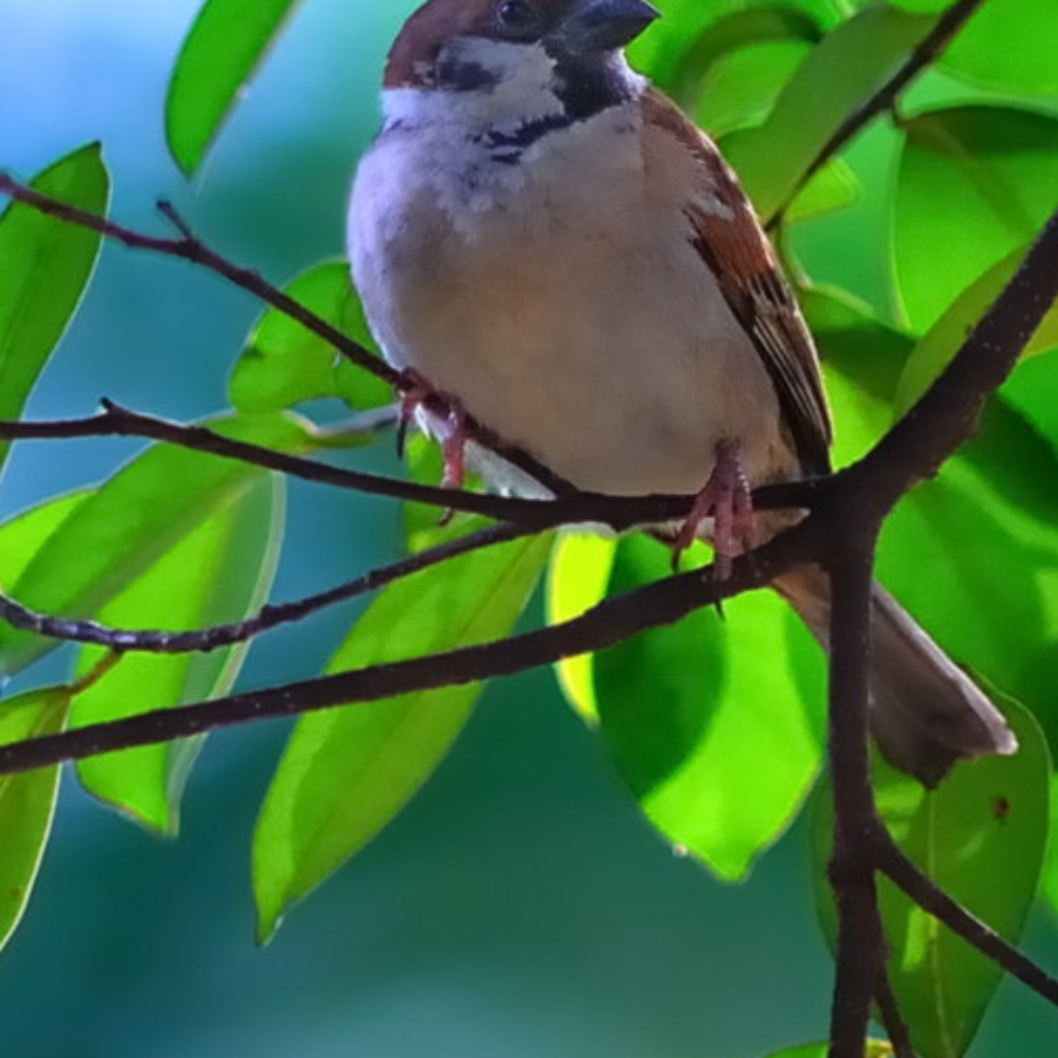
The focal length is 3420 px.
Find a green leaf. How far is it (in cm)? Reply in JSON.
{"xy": [981, 537], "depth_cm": 45.2}
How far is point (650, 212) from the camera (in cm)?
48.8
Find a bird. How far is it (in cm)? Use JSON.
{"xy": [606, 300], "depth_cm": 48.6}
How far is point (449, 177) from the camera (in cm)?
48.8
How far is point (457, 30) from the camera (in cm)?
51.4
